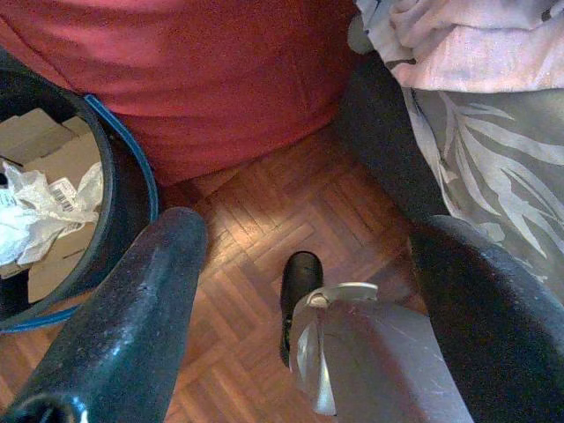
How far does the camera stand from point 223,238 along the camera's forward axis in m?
0.638

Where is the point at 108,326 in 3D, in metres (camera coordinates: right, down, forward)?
(-0.028, 0.019, 0.057)

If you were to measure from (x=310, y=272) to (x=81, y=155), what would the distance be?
0.389 m

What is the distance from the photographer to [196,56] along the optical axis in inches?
14.59

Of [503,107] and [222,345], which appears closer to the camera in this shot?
[503,107]

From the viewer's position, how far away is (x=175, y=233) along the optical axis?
81 millimetres

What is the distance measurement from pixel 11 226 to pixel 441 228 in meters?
0.554

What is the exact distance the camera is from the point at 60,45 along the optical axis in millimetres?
299

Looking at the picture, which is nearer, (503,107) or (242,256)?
(503,107)

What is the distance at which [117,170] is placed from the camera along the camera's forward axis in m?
0.379

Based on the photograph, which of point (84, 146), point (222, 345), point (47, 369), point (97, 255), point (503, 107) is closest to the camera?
point (47, 369)

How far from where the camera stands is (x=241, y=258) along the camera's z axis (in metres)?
0.633

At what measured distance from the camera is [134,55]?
13.25 inches

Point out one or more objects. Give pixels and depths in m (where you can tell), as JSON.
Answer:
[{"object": "parquet floor", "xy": [263, 230], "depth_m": 0.639}, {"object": "dark bin", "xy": [97, 212]}]

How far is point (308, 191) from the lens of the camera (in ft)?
2.123

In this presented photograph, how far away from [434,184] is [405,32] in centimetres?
21.5

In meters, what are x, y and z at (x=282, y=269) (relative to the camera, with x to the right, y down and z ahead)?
(-0.001, 0.105, 0.629)

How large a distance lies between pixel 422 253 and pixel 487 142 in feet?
0.936
